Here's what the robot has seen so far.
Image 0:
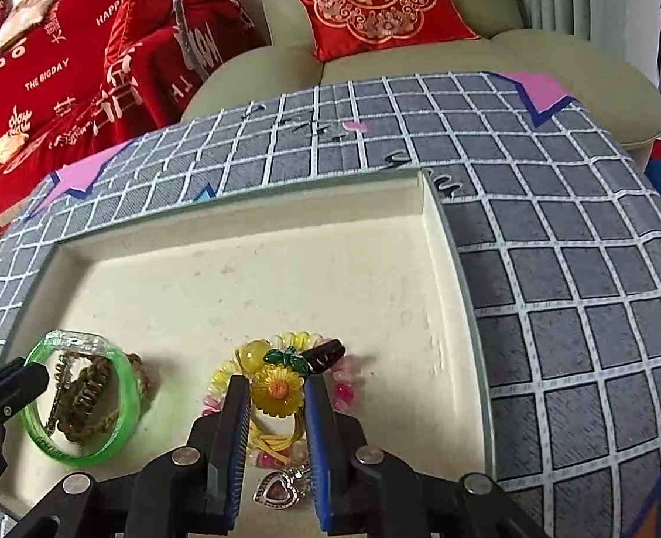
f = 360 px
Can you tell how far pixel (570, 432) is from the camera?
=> 0.126 m
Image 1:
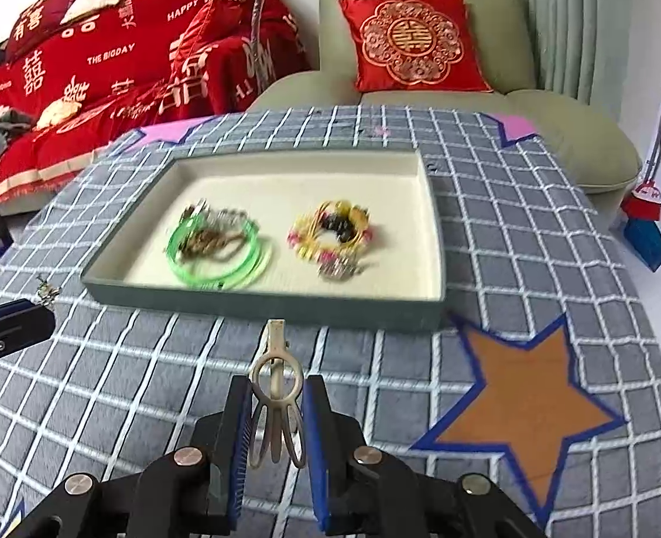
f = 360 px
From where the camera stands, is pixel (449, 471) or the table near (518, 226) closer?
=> pixel (449, 471)
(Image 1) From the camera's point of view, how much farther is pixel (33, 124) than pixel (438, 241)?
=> 1.101 m
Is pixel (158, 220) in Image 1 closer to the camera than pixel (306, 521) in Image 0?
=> no
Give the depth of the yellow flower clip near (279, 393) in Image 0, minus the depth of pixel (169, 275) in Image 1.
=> -0.178 m
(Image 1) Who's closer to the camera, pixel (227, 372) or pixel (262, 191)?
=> pixel (227, 372)
